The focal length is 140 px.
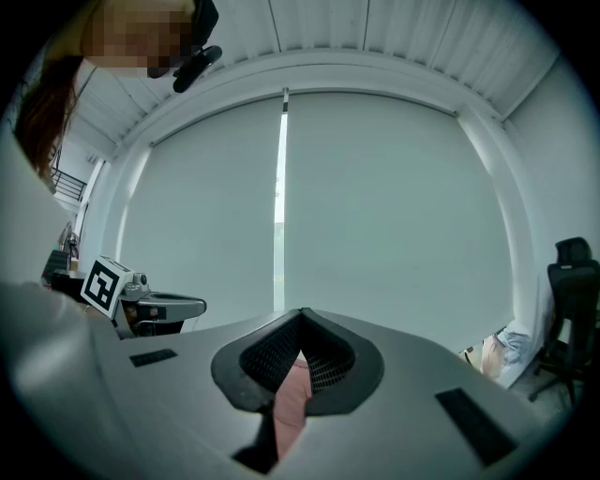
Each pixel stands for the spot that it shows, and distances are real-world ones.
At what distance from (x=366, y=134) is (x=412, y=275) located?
86.9cm

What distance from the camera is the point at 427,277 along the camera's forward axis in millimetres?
550

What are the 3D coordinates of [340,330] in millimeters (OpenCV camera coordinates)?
(22, 51, 69)

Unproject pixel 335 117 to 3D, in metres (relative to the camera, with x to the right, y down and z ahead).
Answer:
(0.233, -0.843, 0.788)

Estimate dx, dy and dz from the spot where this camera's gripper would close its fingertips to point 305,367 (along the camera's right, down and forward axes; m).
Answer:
(0.020, 0.400, 0.290)

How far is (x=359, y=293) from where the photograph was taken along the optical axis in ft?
1.889

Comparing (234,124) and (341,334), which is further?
(234,124)

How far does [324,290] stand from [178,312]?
1.765ft

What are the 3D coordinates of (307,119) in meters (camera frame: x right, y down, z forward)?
(0.045, -0.821, 0.799)

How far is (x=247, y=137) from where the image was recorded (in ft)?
2.662

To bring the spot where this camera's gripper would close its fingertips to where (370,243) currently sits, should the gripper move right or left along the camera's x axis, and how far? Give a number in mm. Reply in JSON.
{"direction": "right", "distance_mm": 325}

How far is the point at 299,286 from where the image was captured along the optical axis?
61.0 cm

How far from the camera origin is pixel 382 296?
22.09 inches

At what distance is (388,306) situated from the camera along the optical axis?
550 mm

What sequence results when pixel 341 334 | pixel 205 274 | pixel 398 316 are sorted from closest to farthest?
pixel 341 334, pixel 398 316, pixel 205 274

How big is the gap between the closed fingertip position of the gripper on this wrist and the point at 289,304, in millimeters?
549

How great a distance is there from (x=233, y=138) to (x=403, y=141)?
1.172 meters

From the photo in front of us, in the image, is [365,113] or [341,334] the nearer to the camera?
[341,334]

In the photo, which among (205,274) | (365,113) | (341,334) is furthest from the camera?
(365,113)

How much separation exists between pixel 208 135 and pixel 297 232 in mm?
1132

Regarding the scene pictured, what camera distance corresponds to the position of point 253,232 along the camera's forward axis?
671 millimetres

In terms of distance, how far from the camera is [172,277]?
67.3 centimetres

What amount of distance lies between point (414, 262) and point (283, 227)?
0.661 meters

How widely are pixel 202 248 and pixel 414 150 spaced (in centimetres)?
144.0

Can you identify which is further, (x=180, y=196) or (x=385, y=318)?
(x=180, y=196)

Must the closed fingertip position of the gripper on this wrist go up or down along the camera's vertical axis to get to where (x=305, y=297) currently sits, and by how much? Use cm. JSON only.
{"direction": "down", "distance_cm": 20.5}

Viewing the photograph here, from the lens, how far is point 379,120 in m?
0.760
